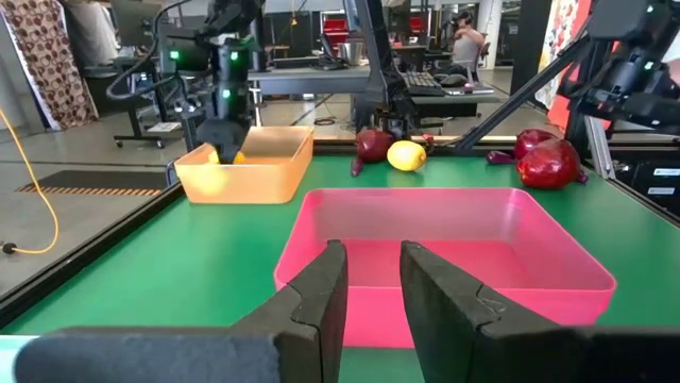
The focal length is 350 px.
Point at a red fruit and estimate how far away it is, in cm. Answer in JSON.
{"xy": [548, 168], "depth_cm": 54.7}
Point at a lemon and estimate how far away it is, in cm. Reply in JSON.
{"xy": [407, 155], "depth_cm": 63.8}
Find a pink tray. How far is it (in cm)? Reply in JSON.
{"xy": [487, 228], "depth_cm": 42.0}
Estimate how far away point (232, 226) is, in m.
0.487
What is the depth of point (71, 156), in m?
4.072
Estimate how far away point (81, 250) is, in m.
0.417
